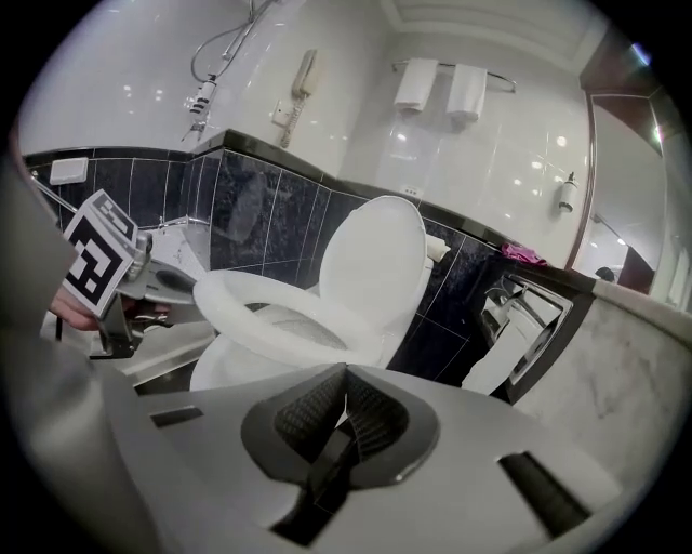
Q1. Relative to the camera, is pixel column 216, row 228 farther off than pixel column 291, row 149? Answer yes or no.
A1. No

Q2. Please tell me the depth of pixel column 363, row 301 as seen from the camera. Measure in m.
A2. 0.557 m

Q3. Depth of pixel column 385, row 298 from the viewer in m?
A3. 0.529 m

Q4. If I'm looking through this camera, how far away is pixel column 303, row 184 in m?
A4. 0.647 m

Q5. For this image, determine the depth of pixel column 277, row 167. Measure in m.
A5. 0.507 m

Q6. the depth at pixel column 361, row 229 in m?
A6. 0.563 m

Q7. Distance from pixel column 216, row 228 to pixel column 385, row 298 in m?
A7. 0.607 m

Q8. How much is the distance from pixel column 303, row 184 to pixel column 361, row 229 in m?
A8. 0.359 m

